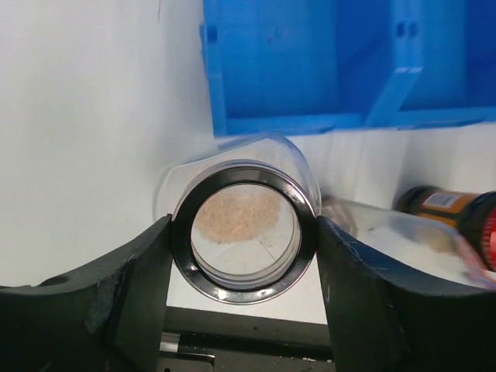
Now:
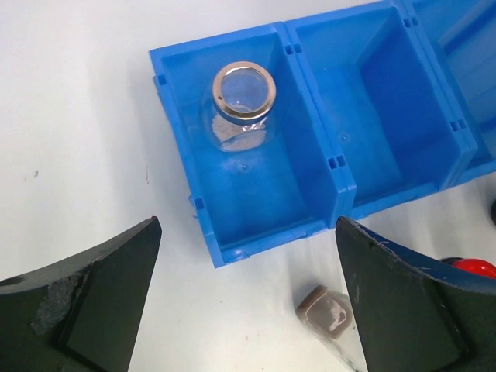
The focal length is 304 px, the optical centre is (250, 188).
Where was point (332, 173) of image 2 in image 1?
[396, 43]
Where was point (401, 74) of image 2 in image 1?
out of view
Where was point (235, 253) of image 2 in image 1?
[242, 124]
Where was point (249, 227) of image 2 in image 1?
[265, 108]
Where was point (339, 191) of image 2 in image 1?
[398, 70]
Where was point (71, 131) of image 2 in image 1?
out of view
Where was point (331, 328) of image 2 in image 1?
hidden
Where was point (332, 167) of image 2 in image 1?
[400, 34]
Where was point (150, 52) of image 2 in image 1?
out of view
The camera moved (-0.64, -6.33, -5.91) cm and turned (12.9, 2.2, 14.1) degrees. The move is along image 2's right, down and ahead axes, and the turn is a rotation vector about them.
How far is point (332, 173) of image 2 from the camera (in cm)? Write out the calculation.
Same point in image 1: (396, 43)
Lens distortion: small
With the camera's turn undone = (396, 43) rotated by (-12.9, -2.2, -14.1) degrees = (343, 95)
Parallax in y = 95 - 173 = -78 px
Pixels from centre = 95 - 188 = -93 px
Depth = (focal length · move down - pixels from centre · move ahead) / parallax = (304 · (-6.33) - (-93) · (-5.91)) / (-78) = (-1924.32 - 549.63) / (-78) = -2473.95 / (-78) = 31.7 cm
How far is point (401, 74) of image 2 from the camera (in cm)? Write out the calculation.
Same point in image 1: out of view, so can't triangulate
Estimated depth ≈ 38.0 cm
